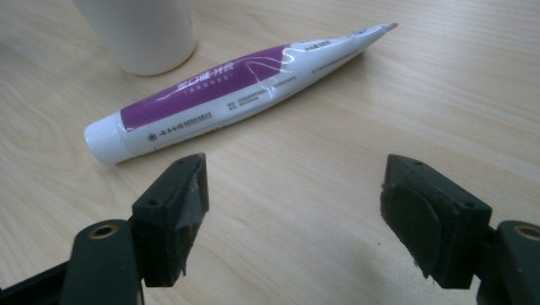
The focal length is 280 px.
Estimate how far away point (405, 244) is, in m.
0.084
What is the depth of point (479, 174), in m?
0.141
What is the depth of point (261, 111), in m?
0.178
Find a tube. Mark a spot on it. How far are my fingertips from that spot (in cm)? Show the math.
Where the fingertips would meet: at (291, 168), depth ≈ 11.2 cm
Tube: at (236, 87), depth ≈ 16.8 cm
Ahead = object depth - fingertip depth = 16.8 - 11.2 = 5.6 cm
Right of the fingertips ≈ -2.9 cm
Down from the fingertips ≈ -4.6 cm
Distance = sqrt(ahead^2 + right^2 + down^2) = sqrt(5.6^2 + (-2.9)^2 + (-4.6)^2) = 7.8 cm
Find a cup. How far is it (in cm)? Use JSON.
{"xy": [143, 32], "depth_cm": 19.1}
